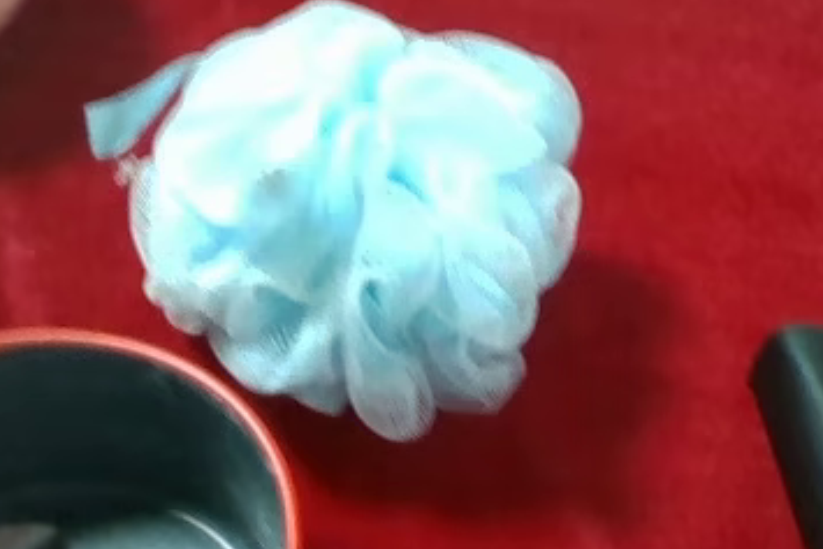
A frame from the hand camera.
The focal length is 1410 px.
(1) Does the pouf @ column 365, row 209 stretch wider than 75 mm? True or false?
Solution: True.
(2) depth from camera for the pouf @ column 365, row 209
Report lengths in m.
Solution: Close to 0.406 m.
